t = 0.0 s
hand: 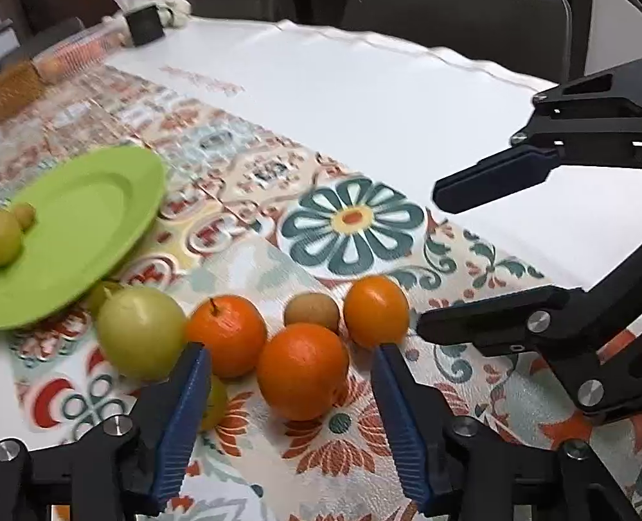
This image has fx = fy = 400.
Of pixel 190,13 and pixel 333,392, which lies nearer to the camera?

Pixel 333,392.

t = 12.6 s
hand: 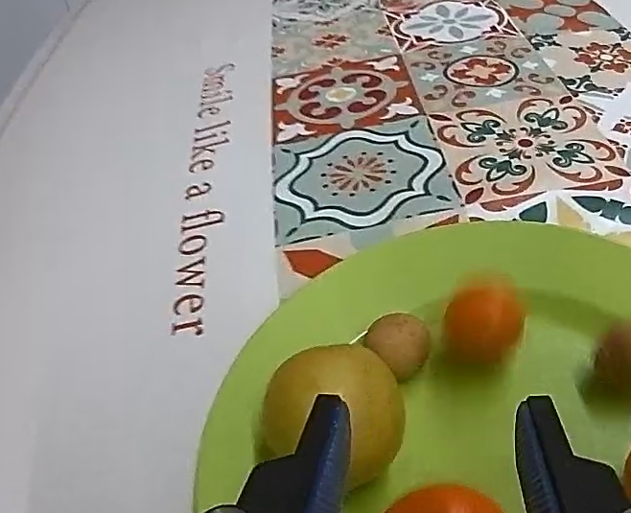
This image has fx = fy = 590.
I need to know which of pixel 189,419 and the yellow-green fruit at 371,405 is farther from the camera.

Pixel 189,419.

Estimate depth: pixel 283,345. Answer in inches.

About 9.2 inches.

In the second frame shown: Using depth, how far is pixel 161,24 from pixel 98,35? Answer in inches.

About 3.4 inches.

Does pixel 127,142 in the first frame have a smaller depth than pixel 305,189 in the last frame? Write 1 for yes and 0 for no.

0

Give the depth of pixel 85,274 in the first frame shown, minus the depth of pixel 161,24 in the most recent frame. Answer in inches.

-13.4 inches.

